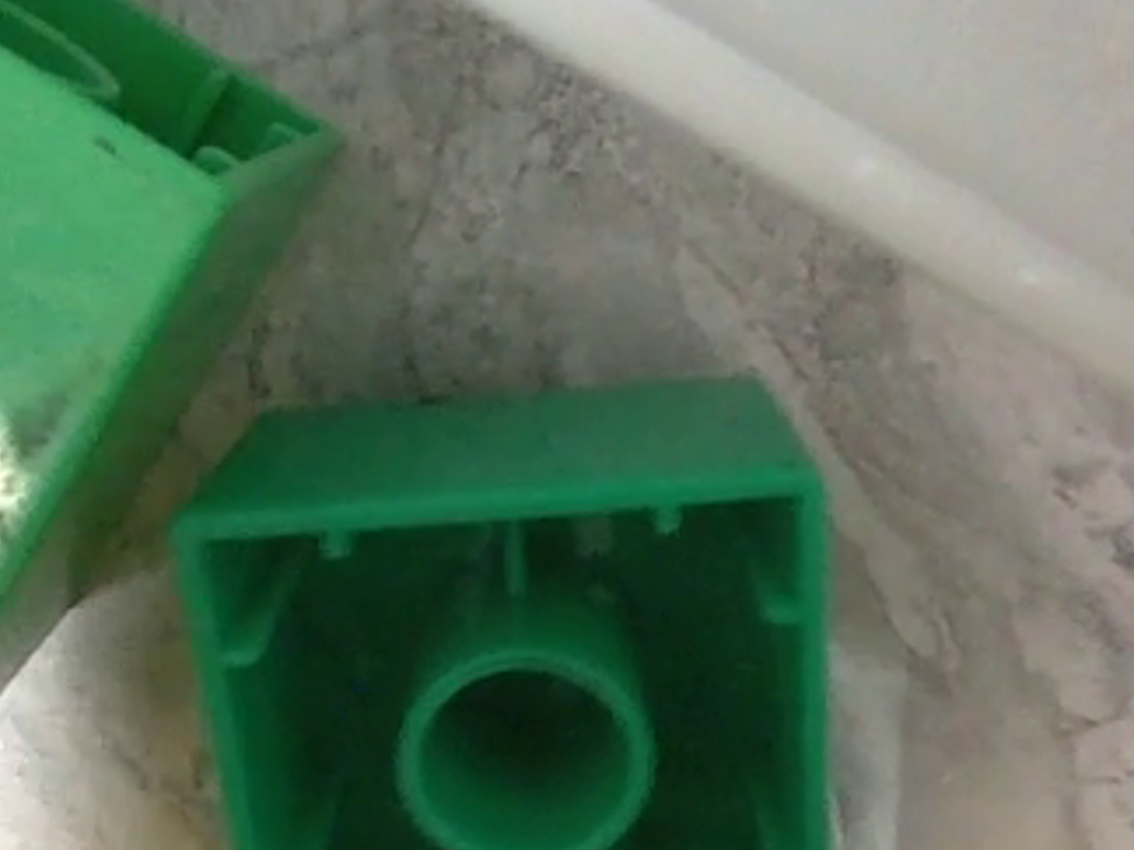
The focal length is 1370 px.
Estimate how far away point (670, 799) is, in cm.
8.0
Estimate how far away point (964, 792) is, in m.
0.098
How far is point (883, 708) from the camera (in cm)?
9.6
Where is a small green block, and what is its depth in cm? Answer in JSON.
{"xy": [509, 634], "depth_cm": 6.8}
